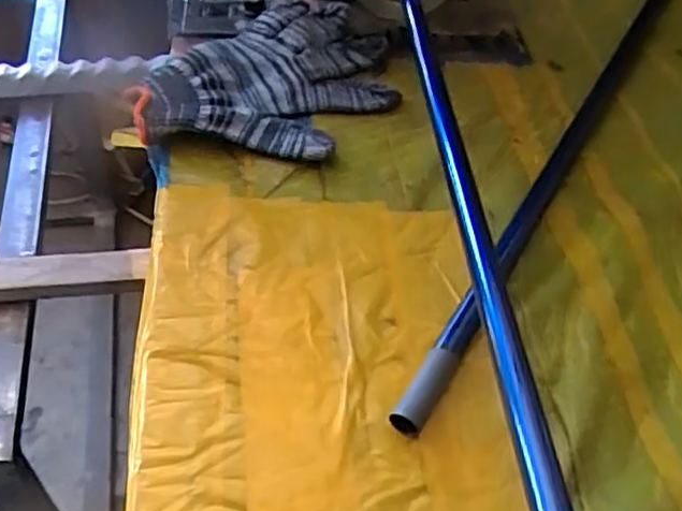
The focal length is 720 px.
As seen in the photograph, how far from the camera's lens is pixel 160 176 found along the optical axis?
0.42 m

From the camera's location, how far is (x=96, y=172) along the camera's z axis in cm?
129.9

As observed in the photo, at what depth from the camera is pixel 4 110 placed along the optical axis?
1309 mm

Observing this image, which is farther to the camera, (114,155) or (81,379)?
(114,155)

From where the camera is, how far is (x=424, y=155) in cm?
45.3

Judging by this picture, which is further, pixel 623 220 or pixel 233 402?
pixel 623 220

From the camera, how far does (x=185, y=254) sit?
39.1cm

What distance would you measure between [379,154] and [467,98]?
0.08m

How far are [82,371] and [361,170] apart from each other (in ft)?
2.67

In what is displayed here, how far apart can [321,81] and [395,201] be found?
11.3 centimetres

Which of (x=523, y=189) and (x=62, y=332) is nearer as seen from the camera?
(x=523, y=189)

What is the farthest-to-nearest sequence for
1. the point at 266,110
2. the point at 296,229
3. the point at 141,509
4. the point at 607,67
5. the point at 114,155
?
the point at 114,155, the point at 607,67, the point at 266,110, the point at 296,229, the point at 141,509

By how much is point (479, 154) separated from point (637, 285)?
0.393 ft

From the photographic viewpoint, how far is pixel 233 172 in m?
0.43

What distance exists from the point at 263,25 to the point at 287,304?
232mm

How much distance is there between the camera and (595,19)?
0.56 meters

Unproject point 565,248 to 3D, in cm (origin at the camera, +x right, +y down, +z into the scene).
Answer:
(12.6, -0.5, 42.3)

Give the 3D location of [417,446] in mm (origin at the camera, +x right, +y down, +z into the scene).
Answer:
(34, 88, 346)

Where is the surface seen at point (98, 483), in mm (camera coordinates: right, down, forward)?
(-338, 317, 994)

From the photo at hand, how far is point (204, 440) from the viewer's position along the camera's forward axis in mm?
336

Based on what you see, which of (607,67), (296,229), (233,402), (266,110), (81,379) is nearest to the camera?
(233,402)

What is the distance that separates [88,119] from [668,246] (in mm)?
966

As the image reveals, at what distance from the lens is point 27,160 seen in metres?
0.73
